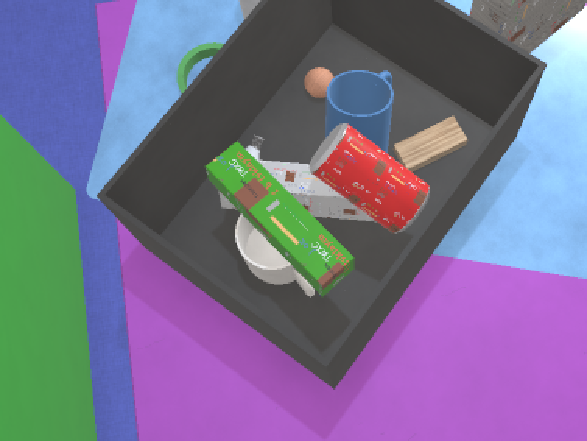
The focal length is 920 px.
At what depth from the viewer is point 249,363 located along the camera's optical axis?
113.5 centimetres

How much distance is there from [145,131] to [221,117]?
15.6 centimetres

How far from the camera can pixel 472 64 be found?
3.537 feet

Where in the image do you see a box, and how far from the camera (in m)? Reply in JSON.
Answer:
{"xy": [281, 218], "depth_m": 0.984}

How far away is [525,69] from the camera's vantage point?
3.291 feet

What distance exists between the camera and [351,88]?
1055 millimetres

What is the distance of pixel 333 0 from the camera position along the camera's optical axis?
1185 millimetres

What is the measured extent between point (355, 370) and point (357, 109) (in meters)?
0.314

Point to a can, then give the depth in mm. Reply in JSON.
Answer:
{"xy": [369, 178], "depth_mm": 966}

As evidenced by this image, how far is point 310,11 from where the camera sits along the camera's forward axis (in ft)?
3.786

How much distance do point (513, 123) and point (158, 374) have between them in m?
0.522

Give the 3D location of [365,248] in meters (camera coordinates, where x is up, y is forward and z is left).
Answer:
(-0.035, 1.159, -0.090)

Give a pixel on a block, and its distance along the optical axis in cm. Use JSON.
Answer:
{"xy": [430, 144], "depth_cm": 117.0}

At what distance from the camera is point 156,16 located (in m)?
1.276

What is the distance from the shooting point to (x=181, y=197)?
45.91 inches

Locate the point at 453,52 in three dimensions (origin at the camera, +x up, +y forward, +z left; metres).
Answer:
(0.200, 1.083, -0.191)
